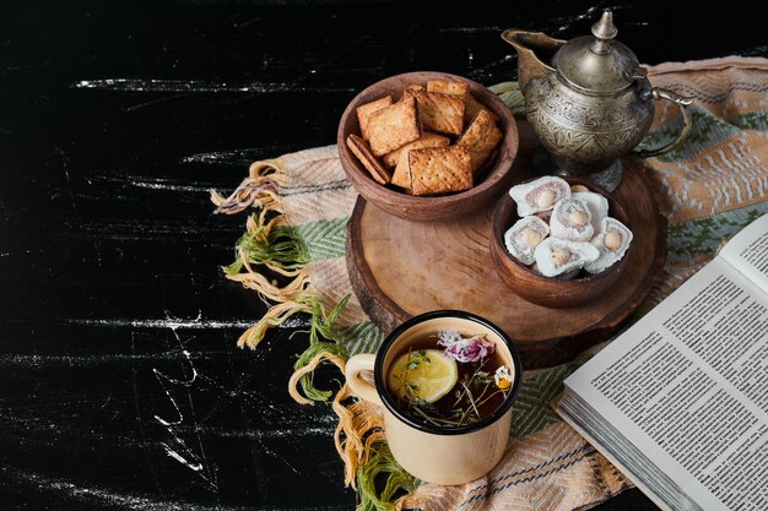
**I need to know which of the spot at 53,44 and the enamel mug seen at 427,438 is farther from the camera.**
spot at 53,44

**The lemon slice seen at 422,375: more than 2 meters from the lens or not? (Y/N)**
N.

